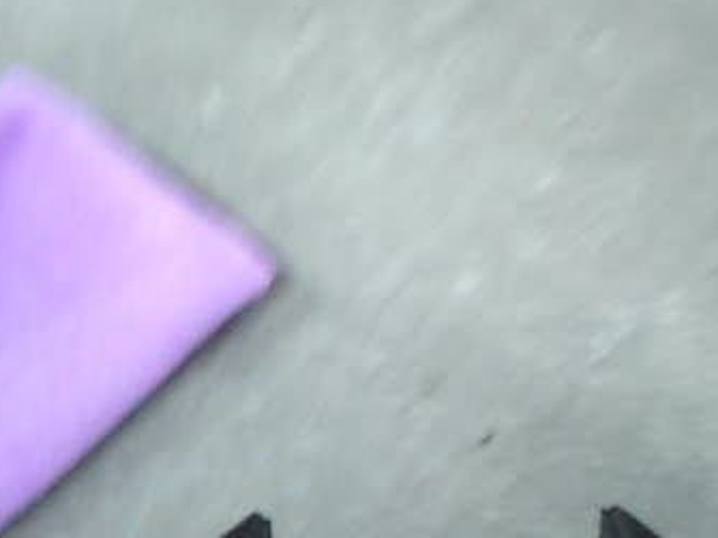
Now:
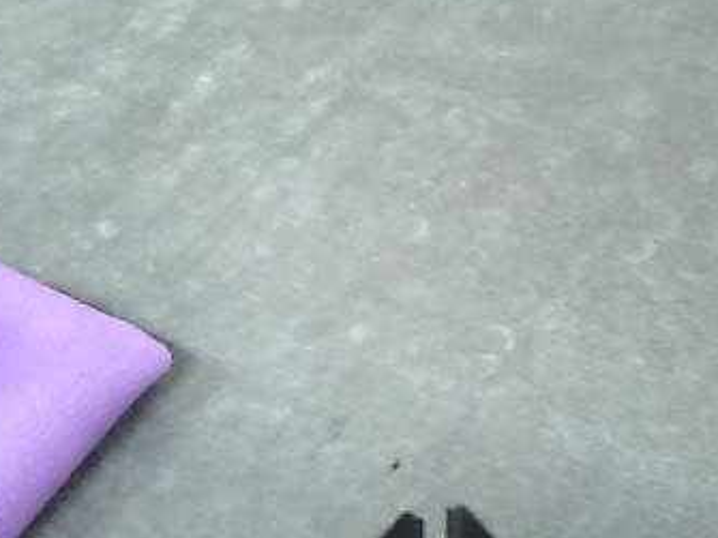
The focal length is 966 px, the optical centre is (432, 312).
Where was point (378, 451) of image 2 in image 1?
[470, 420]
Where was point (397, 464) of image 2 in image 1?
[488, 438]
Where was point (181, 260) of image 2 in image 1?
[287, 162]
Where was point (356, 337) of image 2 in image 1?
[463, 289]
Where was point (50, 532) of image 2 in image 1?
[130, 437]
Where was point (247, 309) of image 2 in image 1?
[352, 234]
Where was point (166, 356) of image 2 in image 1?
[267, 278]
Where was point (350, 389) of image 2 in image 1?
[450, 345]
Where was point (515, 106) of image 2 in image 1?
[665, 53]
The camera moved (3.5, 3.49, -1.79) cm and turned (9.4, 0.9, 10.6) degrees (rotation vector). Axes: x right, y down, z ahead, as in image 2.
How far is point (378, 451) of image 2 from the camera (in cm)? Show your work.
Match in image 1: (470, 420)
Lens distortion: small
Without the rotation = (470, 420) rotated by (-9.4, -0.9, -10.6) degrees = (491, 576)
Shift in y = 576 - 451 = 125 px
Pixels from centre = 576 - 312 = 264 px
Depth = (focal length * move down - pixels from centre * move ahead) / shift = (966 * 3.49 - 264 * (-1.79)) / 125 = (3371.34 - (-472.56)) / 125 = 3843.9 / 125 = 30.8 cm
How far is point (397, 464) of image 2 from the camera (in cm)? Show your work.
Match in image 1: (488, 438)
Lens distortion: small
Without the rotation = (488, 438) rotated by (-9.4, -0.9, -10.6) degrees = (512, 591)
Shift in y = 591 - 464 = 127 px
Pixels from centre = 591 - 312 = 279 px
Depth = (focal length * move down - pixels from centre * move ahead) / shift = (966 * 3.49 - 279 * (-1.79)) / 127 = (3371.34 - (-499.41)) / 127 = 3870.75 / 127 = 30.5 cm
